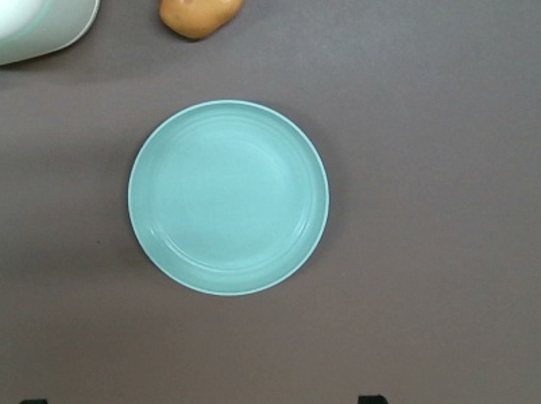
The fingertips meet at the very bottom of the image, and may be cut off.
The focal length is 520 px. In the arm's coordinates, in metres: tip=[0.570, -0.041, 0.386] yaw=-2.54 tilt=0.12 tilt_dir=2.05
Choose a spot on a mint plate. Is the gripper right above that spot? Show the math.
Mint plate: at (230, 195)
Where the gripper would land: (239, 173)
Error right in the picture ≈ -0.011 m
Error up in the picture ≈ -0.023 m
Picture right, in the arm's axes = (cos(yaw), sin(yaw)) = (cos(-2.54), sin(-2.54)) = (-0.824, -0.566)
Picture up, in the arm's axes = (-sin(yaw), cos(yaw)) = (0.566, -0.824)
Move = error right * picture right + error up * picture up = -0.011 * (-0.824, -0.566) + (-0.023) * (0.566, -0.824) = (-0.004, 0.025) m
Target = tip + move = (0.570, -0.041) + (-0.004, 0.025) = (0.566, -0.016) m
Length of the move = sqrt((-0.004)^2 + 0.025^2) = 0.025 m
Lined up (within 0.02 m)? 0.025 >= 0.02, so no
